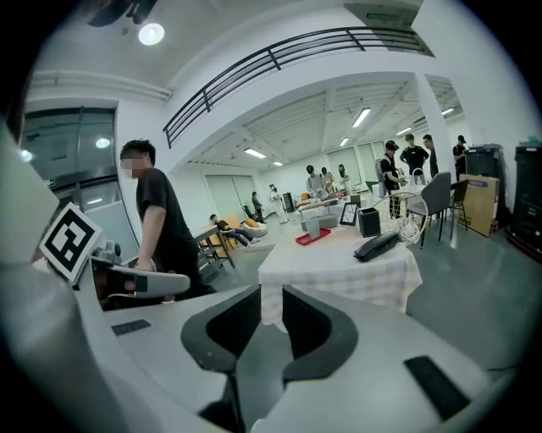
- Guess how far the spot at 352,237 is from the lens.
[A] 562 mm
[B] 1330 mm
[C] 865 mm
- [A]
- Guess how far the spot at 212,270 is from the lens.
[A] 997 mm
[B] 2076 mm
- [B]
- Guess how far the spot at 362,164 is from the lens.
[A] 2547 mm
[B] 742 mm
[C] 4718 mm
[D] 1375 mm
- [C]
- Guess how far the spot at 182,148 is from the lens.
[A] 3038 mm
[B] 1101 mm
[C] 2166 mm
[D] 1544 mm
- [C]
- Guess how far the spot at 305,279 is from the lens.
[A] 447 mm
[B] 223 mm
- [A]
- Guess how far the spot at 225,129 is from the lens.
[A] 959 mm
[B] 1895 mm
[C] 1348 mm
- [B]
